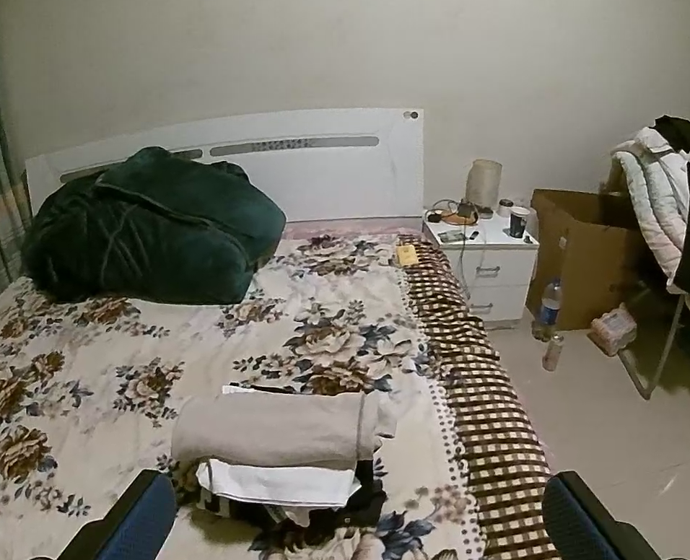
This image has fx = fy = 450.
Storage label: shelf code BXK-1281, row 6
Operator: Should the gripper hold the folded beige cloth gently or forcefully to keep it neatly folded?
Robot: Gently
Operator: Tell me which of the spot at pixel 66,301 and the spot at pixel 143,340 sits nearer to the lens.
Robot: the spot at pixel 143,340
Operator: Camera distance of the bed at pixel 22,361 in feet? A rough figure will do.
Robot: 3 feet
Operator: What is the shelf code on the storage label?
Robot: The shelf code is BXK-1281.
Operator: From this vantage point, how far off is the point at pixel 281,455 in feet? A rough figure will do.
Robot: 2 feet
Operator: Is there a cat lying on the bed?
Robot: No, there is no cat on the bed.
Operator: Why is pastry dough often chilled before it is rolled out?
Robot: To keep the fat firm
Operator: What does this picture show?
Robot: It shows a bedroom with a floral-covered bed holding folded fabric and a dark green bundle, beside a white nightstand and a cardboard box.
